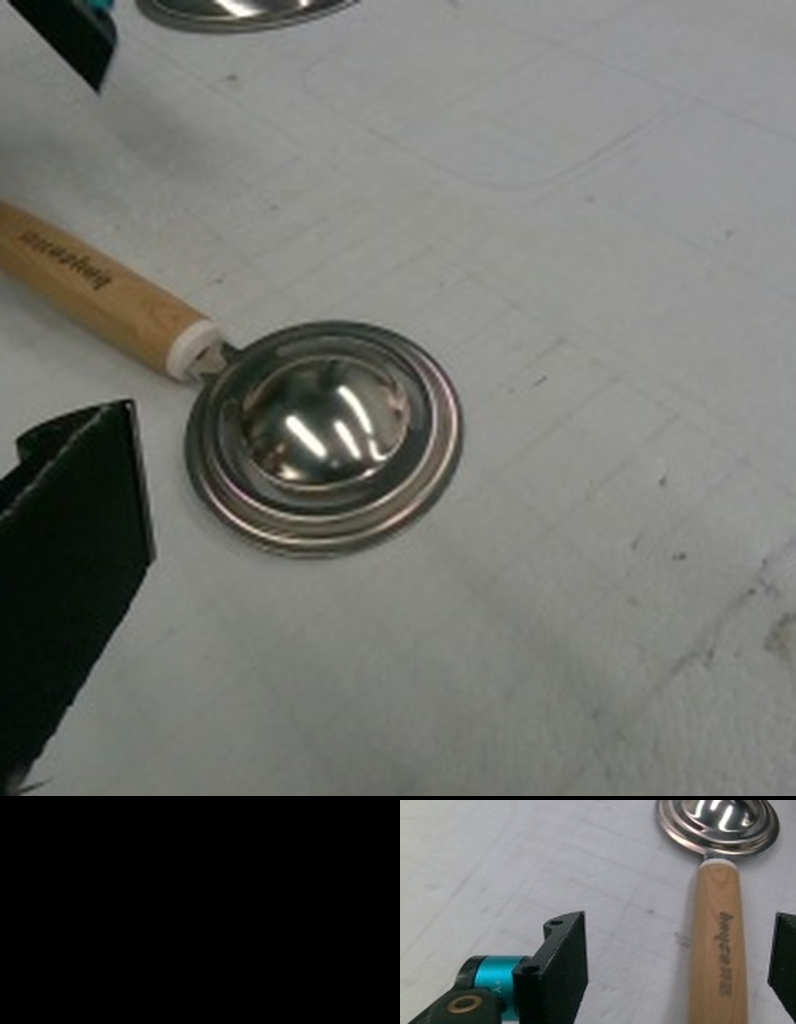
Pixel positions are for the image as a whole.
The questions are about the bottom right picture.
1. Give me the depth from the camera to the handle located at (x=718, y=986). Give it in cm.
about 12.7cm
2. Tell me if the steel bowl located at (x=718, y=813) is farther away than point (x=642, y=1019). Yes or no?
yes
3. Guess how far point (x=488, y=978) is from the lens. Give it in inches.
about 3.1in
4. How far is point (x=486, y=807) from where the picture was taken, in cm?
about 21.2cm
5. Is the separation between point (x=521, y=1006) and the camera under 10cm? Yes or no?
yes
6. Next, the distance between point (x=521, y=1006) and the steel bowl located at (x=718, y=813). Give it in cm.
about 16.9cm
